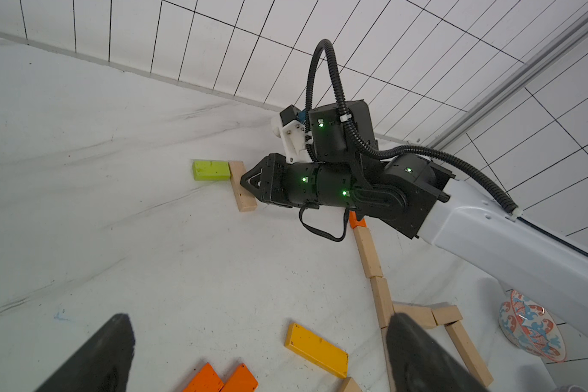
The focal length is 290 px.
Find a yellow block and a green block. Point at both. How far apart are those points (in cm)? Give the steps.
Yellow block: pixel (304, 340), depth ≈ 38.7 cm
Green block: pixel (210, 170), depth ≈ 47.7 cm
Gap in the image plane ≈ 25.4 cm
Depth gap = 47.7 − 38.7 = 9.0 cm
Straight-line distance = √(gap in the image plane² + depth gap²) = √(25.4² + 9.0²) = 26.9 cm
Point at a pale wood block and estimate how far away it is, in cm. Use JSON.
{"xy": [363, 238], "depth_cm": 54.1}
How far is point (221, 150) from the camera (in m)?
0.533
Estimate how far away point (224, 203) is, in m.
0.471
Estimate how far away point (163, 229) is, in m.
0.406
